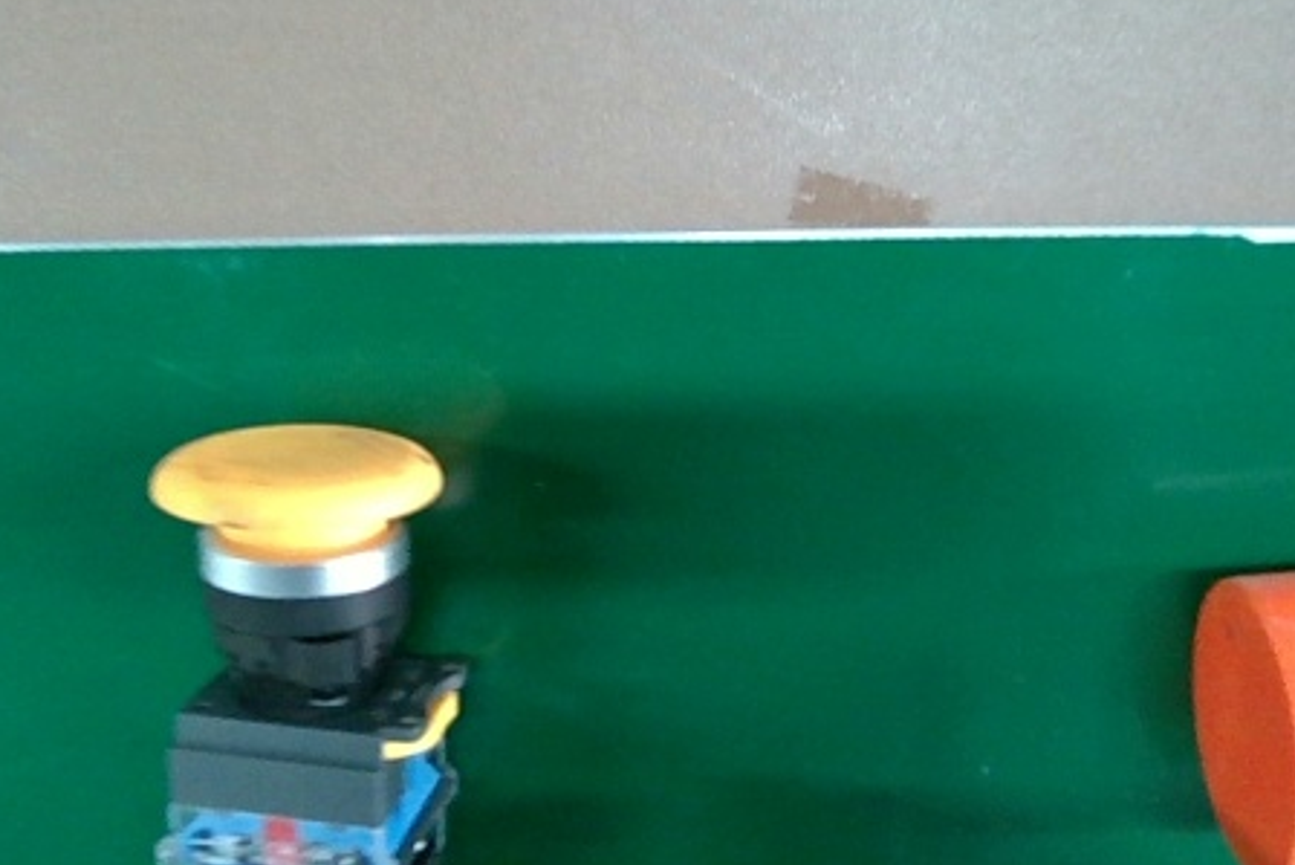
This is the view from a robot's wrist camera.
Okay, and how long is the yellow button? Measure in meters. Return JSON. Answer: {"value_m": 0.040}
